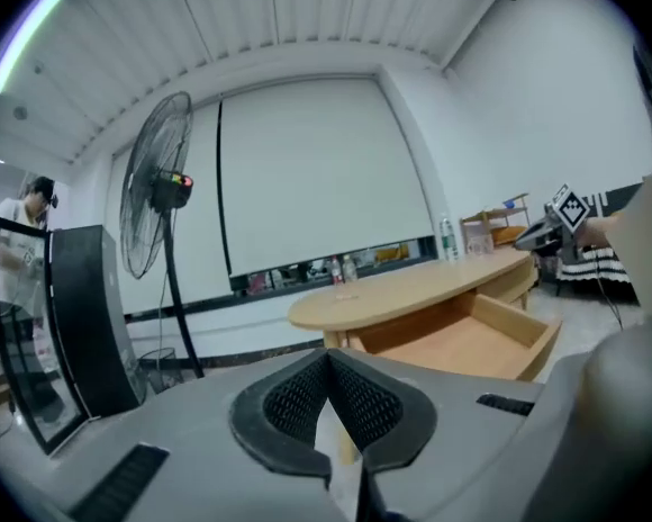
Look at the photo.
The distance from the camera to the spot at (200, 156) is 1.216 m.
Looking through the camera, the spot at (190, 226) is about 1.183 m away.
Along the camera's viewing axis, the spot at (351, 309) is 0.382 m out.
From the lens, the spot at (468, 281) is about 0.343 m away.
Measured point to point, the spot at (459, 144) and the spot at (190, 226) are 2.551 m apart.
